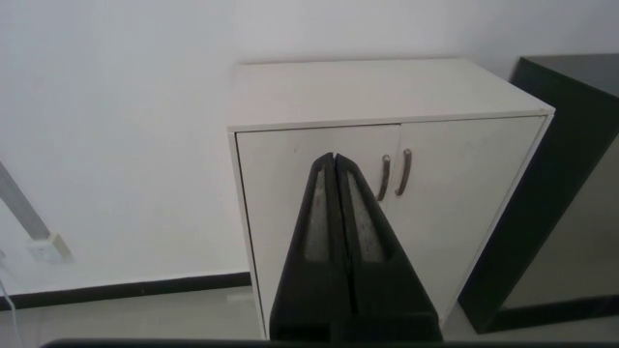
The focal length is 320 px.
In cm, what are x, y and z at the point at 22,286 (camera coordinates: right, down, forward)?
(-83.3, 31.9, 92.4)

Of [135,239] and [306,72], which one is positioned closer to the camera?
[306,72]

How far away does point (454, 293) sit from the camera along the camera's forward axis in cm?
76.9

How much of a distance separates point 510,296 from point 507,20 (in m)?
0.653

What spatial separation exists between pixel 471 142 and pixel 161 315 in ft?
3.194

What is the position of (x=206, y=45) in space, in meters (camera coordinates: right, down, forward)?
(-0.195, -0.251, 0.607)

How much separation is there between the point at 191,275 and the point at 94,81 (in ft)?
2.020

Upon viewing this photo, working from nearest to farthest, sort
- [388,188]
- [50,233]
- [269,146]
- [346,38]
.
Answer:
[269,146], [388,188], [346,38], [50,233]

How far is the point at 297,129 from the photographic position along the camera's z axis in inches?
16.55

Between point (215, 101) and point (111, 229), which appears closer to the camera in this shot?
point (215, 101)

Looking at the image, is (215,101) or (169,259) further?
(169,259)

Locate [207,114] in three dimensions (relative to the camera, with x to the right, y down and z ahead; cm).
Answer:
(-21.8, -13.6, 68.7)

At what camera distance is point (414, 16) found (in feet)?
2.064

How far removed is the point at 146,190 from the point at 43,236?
1.011 feet

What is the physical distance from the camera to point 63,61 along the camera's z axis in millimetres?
590

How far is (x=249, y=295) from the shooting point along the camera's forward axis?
1.012m

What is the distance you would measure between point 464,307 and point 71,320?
1.207 meters

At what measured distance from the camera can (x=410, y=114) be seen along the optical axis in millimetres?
441

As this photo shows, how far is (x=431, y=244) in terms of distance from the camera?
0.631m

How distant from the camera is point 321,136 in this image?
43.4cm

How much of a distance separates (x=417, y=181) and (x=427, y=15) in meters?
0.352

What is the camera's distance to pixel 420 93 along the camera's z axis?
50.4 centimetres

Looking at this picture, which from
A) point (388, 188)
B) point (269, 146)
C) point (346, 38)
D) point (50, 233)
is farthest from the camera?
point (50, 233)
